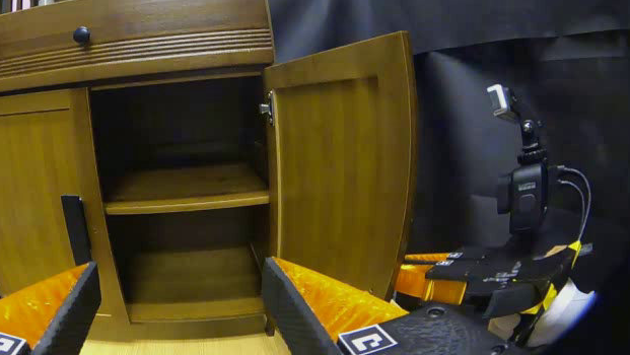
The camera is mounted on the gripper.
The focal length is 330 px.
[request] Could you estimate how far the point at 346,349 is from the camera?
[reply] ~8.5 cm
[request] How far is the point at 298,171 to the point at 73,43?
[reply] ~37.5 cm
[request] Which one is more in the foreground, the dark upright handle at 73,230 or the point at 444,197?
[reply] the dark upright handle at 73,230
[request] From where this photo was taken, how far away is the point at 11,207?
[reply] ~34.5 cm
[request] Report the depth value at the wooden shoe cabinet at 114,27.
[reply] ~33.2 cm
[request] What distance is the point at 173,31 from the camera at?
[reply] ~36.6 cm
